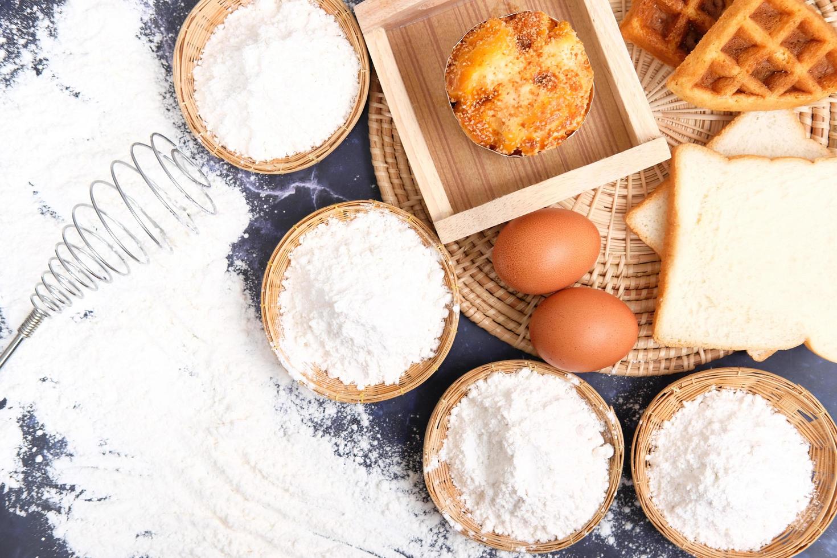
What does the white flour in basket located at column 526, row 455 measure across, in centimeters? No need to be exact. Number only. 9
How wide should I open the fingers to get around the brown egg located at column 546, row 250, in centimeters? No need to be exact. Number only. 4
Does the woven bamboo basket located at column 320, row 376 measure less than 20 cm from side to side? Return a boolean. True
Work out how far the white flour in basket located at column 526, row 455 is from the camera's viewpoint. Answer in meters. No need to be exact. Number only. 0.37
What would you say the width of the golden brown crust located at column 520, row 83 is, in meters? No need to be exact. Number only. 0.07
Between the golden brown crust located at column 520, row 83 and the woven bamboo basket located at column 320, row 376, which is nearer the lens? golden brown crust
